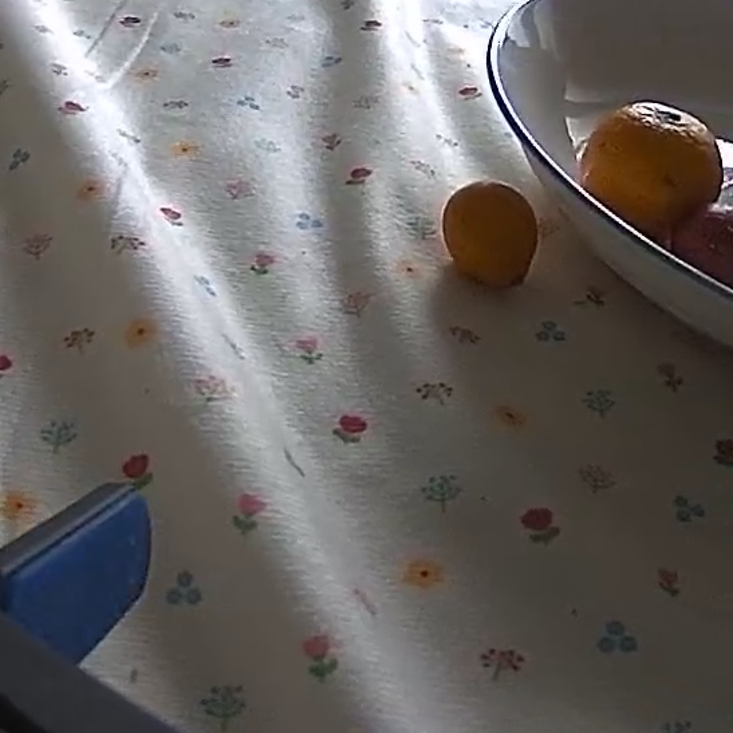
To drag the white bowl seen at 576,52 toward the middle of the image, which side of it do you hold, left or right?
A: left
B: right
A
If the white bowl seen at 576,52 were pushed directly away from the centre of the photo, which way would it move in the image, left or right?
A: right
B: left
A
